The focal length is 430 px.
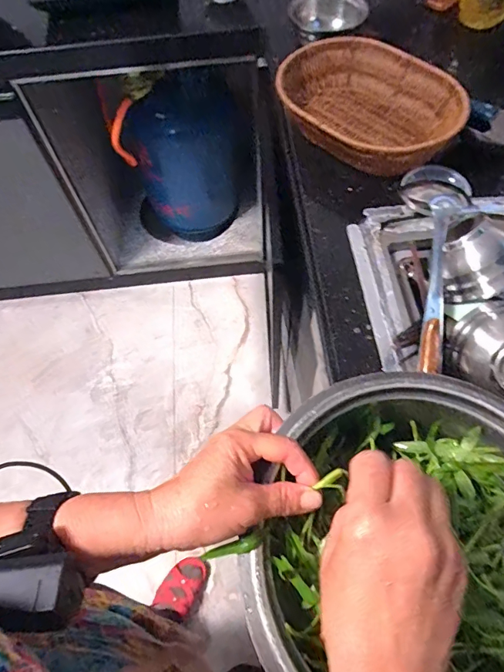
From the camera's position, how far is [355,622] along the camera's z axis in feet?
0.686

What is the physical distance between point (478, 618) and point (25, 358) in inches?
55.28

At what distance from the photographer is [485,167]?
23.92 inches

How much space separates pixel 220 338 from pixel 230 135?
23.65 inches

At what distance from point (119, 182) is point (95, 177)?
70 mm

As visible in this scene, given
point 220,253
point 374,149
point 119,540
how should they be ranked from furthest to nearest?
point 220,253, point 374,149, point 119,540

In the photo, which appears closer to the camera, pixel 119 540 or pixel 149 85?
pixel 119 540

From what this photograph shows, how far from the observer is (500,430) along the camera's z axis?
0.339 metres

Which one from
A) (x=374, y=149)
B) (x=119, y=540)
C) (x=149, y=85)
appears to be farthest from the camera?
(x=149, y=85)

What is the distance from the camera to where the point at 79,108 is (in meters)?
1.032

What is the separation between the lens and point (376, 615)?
206 mm

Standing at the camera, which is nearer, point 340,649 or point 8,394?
point 340,649

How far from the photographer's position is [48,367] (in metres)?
1.369

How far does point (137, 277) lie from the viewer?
57.51 inches

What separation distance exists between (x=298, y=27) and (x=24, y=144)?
2.296ft

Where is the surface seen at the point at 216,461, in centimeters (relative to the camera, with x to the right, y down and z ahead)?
(-2.3, 8.2, 28.2)

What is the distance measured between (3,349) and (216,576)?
3.098 ft

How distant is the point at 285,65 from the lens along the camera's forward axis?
25.46 inches

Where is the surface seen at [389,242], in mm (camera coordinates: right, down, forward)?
(187, -127, 586)

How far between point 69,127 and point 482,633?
4.121ft

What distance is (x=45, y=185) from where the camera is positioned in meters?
1.189

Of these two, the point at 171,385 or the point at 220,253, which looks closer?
the point at 171,385

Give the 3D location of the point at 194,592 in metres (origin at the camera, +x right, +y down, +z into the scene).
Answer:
(-0.139, 0.620, 1.045)
